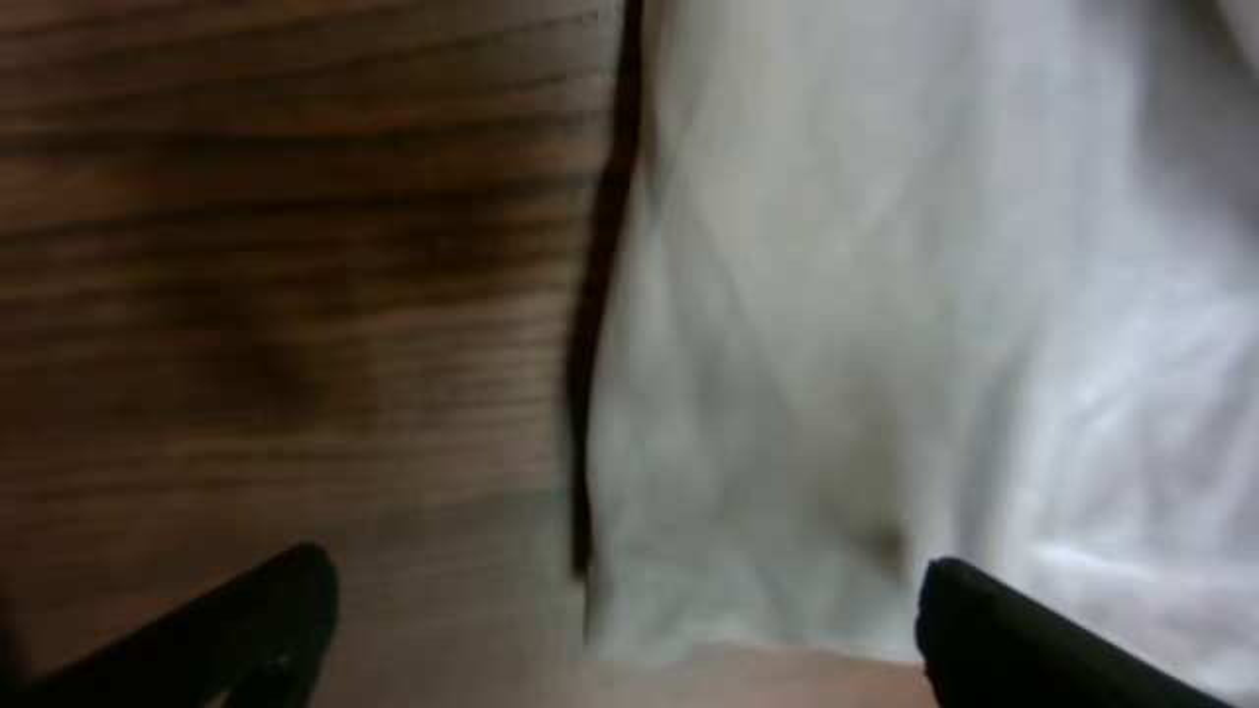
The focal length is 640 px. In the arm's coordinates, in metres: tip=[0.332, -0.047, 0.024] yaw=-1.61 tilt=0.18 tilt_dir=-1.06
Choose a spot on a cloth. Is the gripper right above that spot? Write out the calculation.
Cloth: at (929, 351)
Spot straight below the gripper: (602, 468)
Gap right in the image ≈ 0.066 m
Gap up in the image ≈ 0.022 m
Image right, in the arm's axes = (cos(yaw), sin(yaw)) = (cos(-1.61), sin(-1.61)) = (-0.039, -0.999)
Image up, in the arm's axes = (-sin(yaw), cos(yaw)) = (0.999, -0.039)
Move = gap right × image right + gap up × image up = 0.066 × (-0.039, -0.999) + 0.022 × (0.999, -0.039) = (0.019, -0.067) m
Goal = tip + move = (0.332, -0.047) + (0.019, -0.067) = (0.351, -0.114) m
Distance to move = √(0.019² + (-0.067)²) = 0.070 m
Lined up (within 0.02 m)? 0.070 ≥ 0.02, so no
